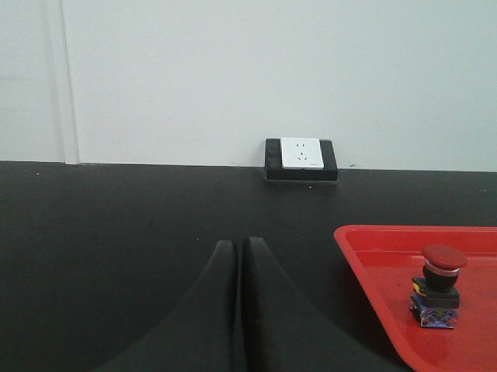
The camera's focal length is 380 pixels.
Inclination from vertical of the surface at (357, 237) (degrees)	14
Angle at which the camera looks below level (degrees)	20
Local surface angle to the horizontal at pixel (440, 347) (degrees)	1
